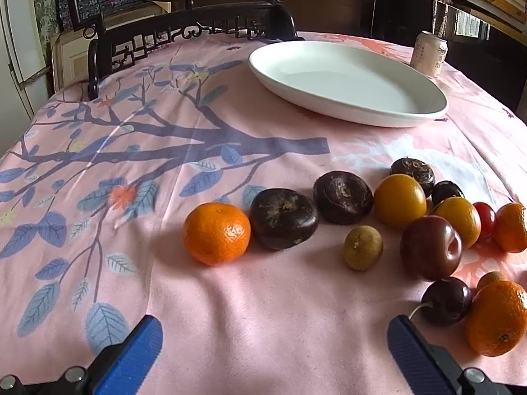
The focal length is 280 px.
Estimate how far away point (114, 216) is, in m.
0.179
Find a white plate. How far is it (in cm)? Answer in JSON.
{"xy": [337, 80], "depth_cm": 32.6}
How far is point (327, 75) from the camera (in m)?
0.335
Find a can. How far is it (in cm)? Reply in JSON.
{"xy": [430, 49], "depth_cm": 36.8}
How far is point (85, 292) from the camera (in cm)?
14.2
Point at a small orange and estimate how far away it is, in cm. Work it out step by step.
Position in the image: (217, 231)
Edges: (183, 233), (250, 233)
Span in the image = 250 − 183 = 67 px
Actual span ≈ 3.7 cm
Distance from the camera = focal length × actual span ÷ span in the image = 280 × 3.7 ÷ 67 = 15.5 cm
